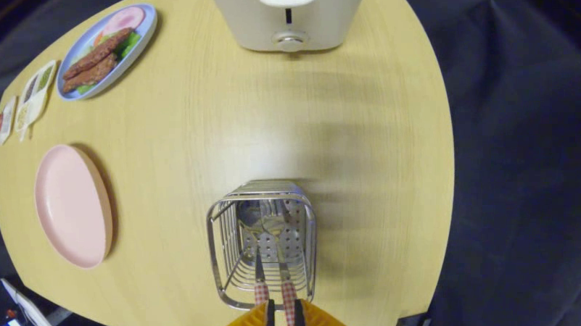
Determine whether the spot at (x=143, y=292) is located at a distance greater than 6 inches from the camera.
Yes.
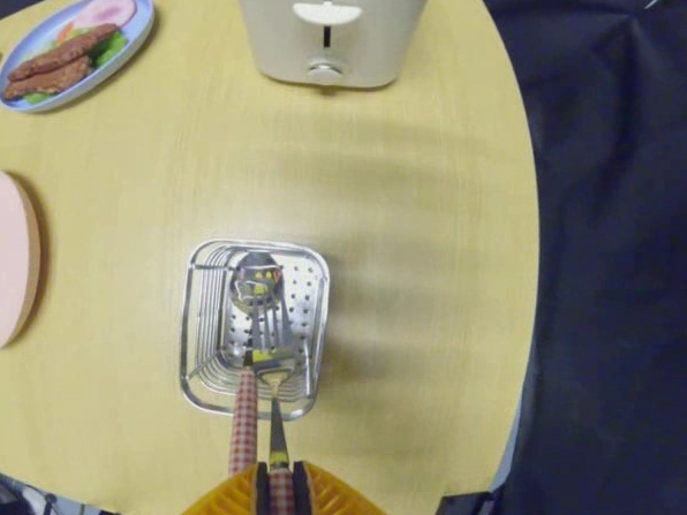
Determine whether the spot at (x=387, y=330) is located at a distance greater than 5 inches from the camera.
Yes.
